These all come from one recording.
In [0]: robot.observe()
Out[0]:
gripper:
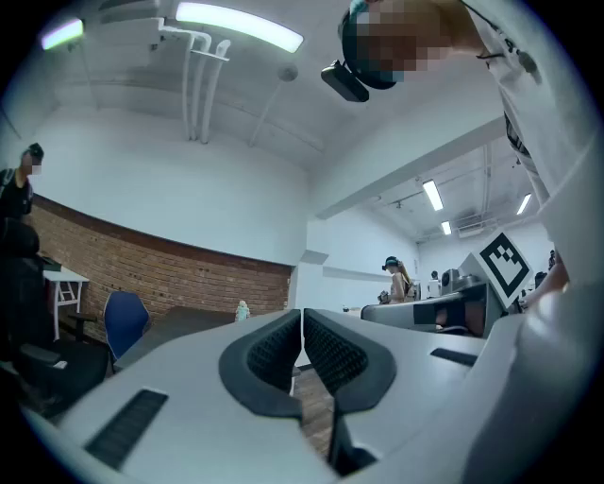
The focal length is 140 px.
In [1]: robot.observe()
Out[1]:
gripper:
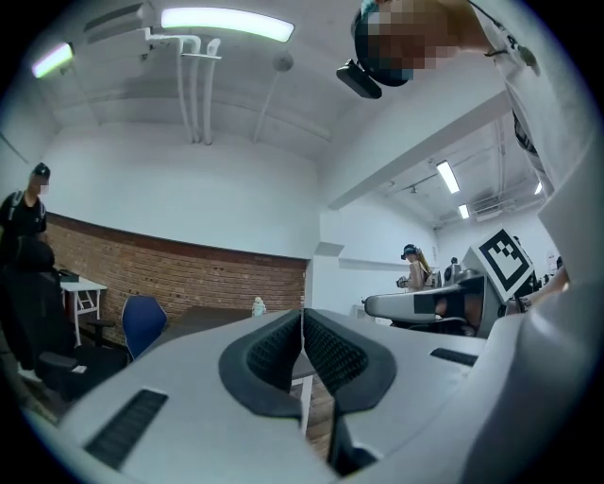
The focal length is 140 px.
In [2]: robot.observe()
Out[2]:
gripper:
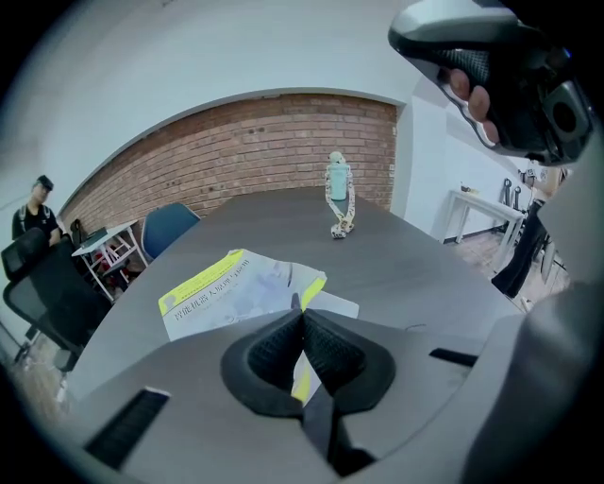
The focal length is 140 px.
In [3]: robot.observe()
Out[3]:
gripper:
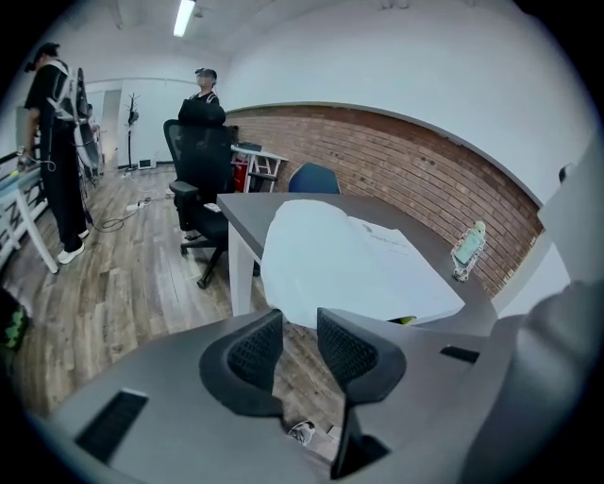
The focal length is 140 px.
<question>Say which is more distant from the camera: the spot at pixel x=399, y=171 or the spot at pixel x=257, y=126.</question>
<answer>the spot at pixel x=257, y=126</answer>
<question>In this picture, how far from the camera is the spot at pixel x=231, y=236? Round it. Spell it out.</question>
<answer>thirty centimetres</answer>
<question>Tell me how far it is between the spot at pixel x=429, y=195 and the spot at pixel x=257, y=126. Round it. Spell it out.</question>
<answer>two hundred seventy-three centimetres</answer>
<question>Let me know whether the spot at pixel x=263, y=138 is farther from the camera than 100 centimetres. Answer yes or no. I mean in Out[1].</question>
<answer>yes</answer>
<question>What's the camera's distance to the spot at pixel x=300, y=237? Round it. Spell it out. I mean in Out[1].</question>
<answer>two hundred four centimetres</answer>
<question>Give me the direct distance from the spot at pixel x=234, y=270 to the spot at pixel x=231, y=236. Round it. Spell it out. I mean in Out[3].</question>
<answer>ten centimetres</answer>
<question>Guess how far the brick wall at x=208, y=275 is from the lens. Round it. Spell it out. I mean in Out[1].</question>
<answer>one hundred fifty-three centimetres</answer>
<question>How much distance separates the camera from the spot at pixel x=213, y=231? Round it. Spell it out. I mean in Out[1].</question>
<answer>one hundred fifty-four centimetres</answer>
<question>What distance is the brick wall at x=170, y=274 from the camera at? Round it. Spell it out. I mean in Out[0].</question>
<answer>one hundred thirty centimetres</answer>
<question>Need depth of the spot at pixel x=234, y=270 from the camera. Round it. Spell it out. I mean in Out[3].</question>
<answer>thirty-five centimetres</answer>
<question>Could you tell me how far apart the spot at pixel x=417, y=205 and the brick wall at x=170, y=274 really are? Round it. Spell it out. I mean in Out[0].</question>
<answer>five hundred sixteen centimetres</answer>
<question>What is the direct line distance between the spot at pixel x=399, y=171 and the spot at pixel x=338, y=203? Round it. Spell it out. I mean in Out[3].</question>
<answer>ninety-eight centimetres</answer>
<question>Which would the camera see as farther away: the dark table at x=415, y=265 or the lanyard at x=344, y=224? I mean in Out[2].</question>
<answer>the lanyard</answer>
